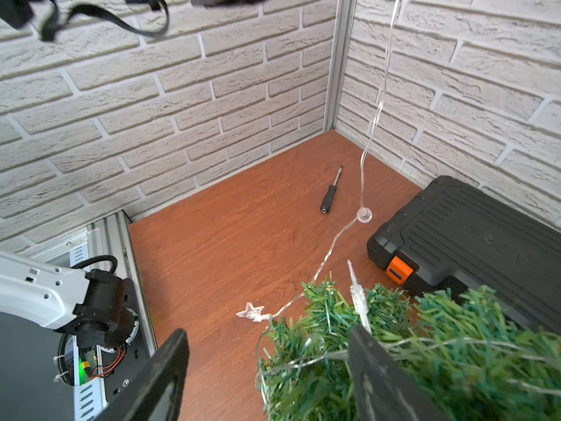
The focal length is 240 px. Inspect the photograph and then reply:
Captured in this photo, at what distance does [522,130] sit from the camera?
1.512 ft

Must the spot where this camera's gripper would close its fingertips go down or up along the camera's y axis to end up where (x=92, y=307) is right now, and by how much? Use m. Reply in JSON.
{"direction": "down", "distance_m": 0.081}

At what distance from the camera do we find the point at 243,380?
0.387 meters

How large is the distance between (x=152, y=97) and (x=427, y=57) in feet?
2.035

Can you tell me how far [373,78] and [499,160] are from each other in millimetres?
358

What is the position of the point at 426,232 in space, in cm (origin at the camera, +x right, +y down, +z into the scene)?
(27.6, 3.8, 46.1)

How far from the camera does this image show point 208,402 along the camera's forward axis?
36.9cm

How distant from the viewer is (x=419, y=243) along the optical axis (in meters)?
0.444

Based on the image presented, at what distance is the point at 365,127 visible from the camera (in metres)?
0.765

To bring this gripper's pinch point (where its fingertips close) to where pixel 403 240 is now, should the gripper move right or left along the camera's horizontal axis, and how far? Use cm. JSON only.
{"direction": "right", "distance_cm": 23.0}

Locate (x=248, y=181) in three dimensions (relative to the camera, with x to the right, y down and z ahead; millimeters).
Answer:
(-94, -79, 676)

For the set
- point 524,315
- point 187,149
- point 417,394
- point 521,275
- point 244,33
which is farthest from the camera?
point 187,149

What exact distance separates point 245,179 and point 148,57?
1.125 ft

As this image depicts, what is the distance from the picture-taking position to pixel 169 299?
1.537 feet

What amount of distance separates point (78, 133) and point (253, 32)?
17.25 inches

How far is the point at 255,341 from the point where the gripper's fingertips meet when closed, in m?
0.368

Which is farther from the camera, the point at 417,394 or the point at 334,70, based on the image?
the point at 334,70

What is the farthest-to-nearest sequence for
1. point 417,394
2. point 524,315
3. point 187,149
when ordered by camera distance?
point 187,149 > point 524,315 > point 417,394

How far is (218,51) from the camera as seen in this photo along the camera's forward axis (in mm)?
528

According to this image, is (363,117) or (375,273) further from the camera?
(363,117)

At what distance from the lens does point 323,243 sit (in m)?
0.539

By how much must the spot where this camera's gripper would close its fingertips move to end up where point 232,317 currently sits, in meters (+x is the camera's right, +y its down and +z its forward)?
(-0.088, 0.139, 0.350)

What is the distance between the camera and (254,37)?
0.560m

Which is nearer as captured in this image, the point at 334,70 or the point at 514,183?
the point at 514,183

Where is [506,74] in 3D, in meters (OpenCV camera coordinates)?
(0.414, -0.232, 0.449)

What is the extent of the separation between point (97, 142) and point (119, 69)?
152 mm

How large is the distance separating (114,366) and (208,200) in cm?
37.6
